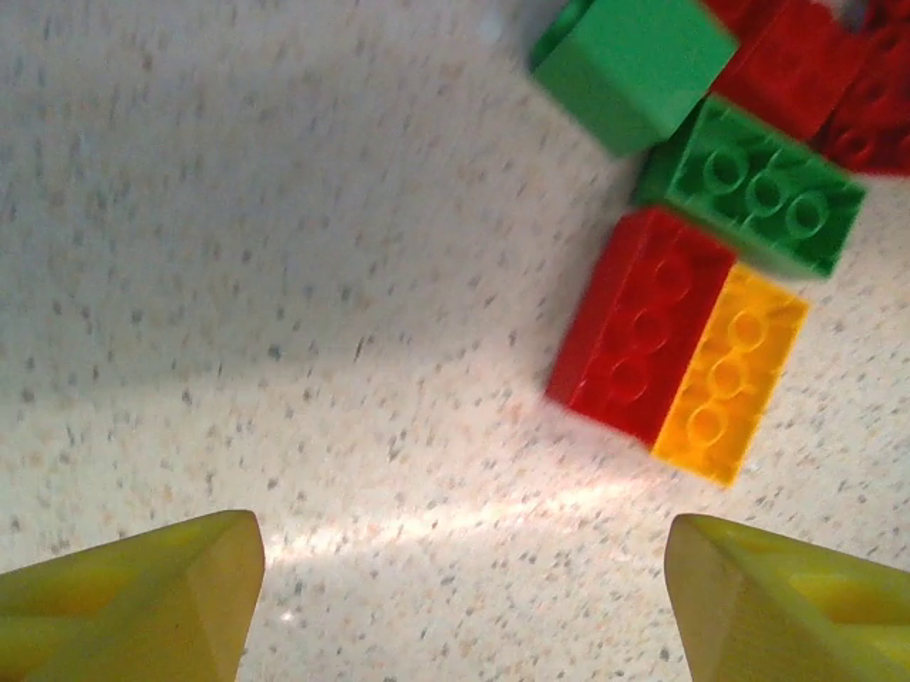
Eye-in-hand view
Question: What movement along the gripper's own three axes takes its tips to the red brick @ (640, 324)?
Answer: right by 0.052 m; up by 0.003 m; forward by 0.081 m

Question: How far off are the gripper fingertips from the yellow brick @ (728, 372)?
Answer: 0.118 m

